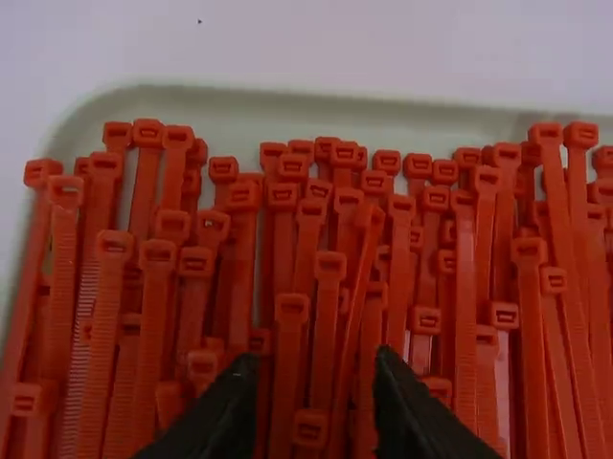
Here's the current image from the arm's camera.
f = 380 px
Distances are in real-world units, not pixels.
spatial distance pixel (343, 345) to pixel (429, 436): 5.0 cm
camera-to-pixel (469, 129) distance: 13.7 cm
camera depth of pixel (540, 153): 12.4 cm
viewer distance to pixel (439, 345): 11.0 cm
pixel (319, 400) depth from viewpoint: 10.1 cm
